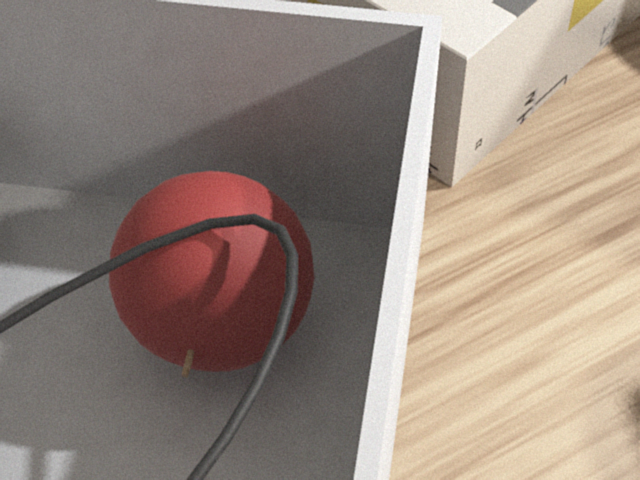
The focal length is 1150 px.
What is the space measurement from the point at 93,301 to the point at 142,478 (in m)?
0.084

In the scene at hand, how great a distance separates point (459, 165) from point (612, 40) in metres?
0.124

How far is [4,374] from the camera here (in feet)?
1.499

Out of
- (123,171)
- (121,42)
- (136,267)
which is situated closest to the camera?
(136,267)

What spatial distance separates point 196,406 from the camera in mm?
447

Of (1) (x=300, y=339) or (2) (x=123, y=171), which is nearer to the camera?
(1) (x=300, y=339)

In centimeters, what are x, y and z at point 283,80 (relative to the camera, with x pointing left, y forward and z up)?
(1.4, 43.7, 6.0)

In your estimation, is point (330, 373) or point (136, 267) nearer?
point (136, 267)

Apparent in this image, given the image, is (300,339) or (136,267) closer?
(136,267)

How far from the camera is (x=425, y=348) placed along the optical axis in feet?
1.525

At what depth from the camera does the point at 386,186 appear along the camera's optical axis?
0.477 meters

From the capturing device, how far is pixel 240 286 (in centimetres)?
40.2

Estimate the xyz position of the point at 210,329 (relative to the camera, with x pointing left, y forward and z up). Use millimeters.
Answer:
(39, 407, -32)

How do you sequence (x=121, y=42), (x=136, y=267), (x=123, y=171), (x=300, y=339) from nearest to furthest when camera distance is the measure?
(x=136, y=267) → (x=121, y=42) → (x=300, y=339) → (x=123, y=171)

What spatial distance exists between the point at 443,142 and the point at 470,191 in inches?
1.16

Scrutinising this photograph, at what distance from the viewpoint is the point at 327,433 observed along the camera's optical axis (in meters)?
0.439

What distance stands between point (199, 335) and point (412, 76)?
0.122m

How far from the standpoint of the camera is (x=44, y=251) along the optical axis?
493 mm

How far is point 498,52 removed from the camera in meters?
0.472

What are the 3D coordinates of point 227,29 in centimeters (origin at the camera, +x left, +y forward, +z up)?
(3.4, 42.1, 7.7)

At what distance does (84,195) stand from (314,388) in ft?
0.467

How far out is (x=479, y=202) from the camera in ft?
1.674
